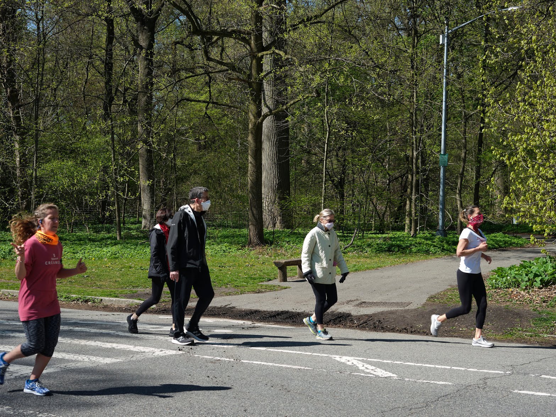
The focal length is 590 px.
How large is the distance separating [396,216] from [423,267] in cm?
1889

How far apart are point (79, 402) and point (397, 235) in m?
21.5

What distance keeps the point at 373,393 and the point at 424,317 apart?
15.4 ft

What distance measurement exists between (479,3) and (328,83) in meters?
10.5

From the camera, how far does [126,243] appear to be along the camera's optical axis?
26.1 metres

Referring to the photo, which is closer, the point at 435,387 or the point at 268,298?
the point at 435,387

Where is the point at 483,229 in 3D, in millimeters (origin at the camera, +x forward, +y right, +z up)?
(34557, 12113, -1213)

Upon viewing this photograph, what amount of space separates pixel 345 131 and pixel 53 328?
2108 centimetres

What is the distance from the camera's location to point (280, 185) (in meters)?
26.0

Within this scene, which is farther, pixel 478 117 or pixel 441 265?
pixel 478 117

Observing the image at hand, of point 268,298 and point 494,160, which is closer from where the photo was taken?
point 268,298

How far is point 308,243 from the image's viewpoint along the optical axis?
332 inches

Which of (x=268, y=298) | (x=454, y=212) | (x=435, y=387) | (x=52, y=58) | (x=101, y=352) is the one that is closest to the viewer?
(x=435, y=387)

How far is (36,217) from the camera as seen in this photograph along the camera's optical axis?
18.9ft

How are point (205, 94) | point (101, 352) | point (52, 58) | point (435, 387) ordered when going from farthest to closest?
point (205, 94)
point (52, 58)
point (101, 352)
point (435, 387)

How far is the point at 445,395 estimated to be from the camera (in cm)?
557

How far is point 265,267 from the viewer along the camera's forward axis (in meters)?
18.3

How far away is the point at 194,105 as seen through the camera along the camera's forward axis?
121 ft

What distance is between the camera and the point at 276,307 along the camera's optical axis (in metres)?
11.5

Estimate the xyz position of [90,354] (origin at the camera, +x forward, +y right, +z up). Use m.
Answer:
(7.39, -2.35, -1.82)

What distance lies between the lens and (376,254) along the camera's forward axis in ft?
69.4

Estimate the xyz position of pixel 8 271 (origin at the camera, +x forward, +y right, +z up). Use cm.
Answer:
(1878, -856, -199)

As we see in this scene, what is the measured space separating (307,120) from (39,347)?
2126 cm
